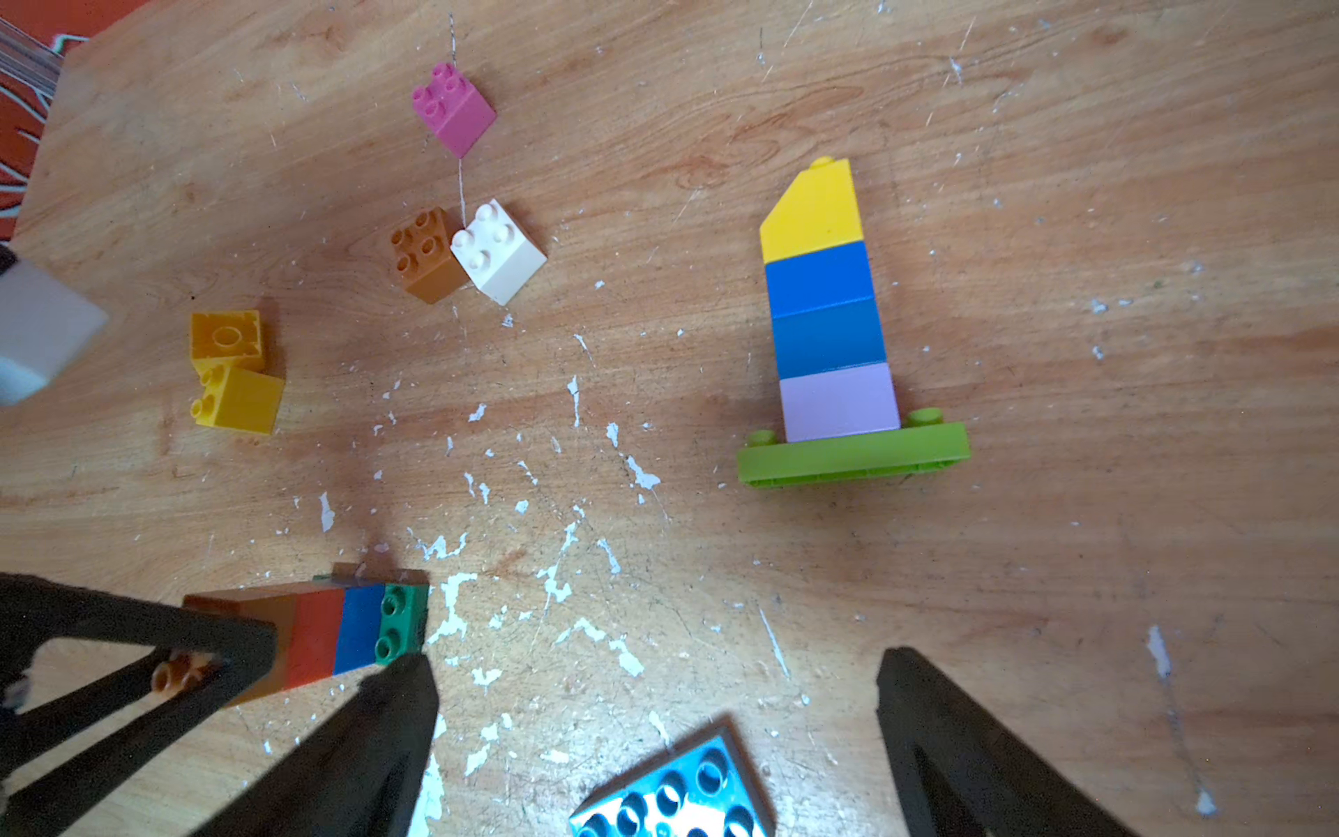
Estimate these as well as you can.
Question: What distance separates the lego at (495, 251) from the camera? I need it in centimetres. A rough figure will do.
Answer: 22 centimetres.

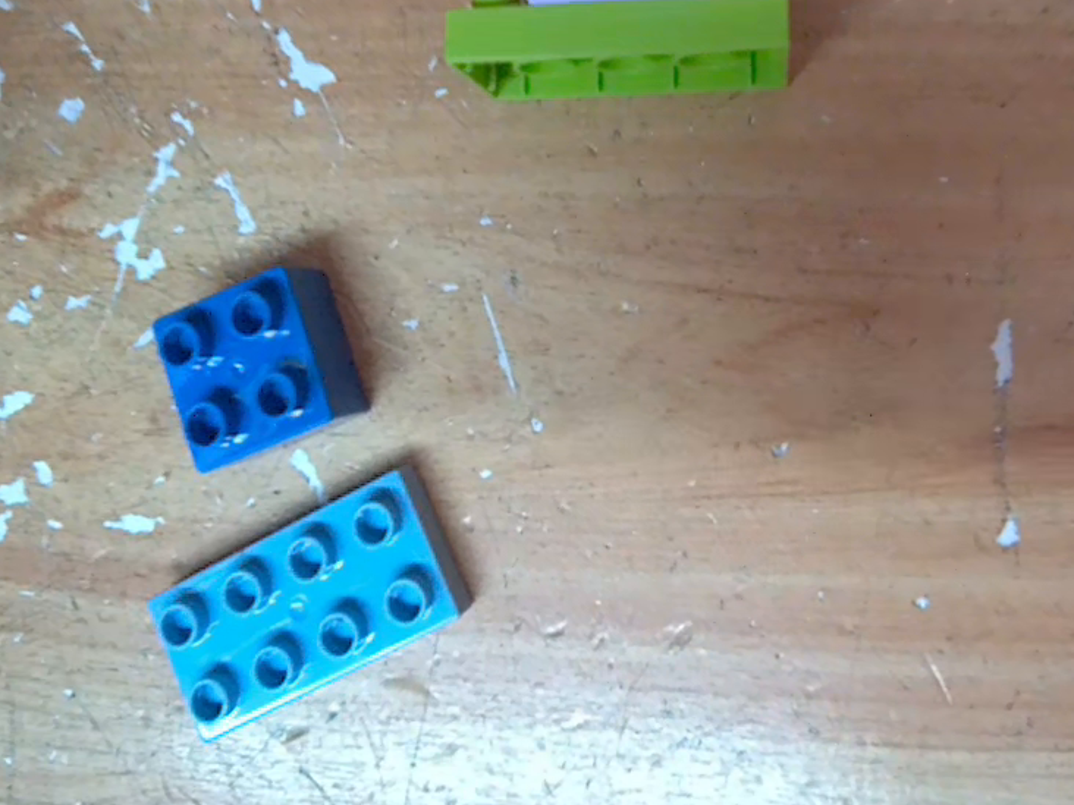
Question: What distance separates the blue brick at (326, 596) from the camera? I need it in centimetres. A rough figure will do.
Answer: 21 centimetres.

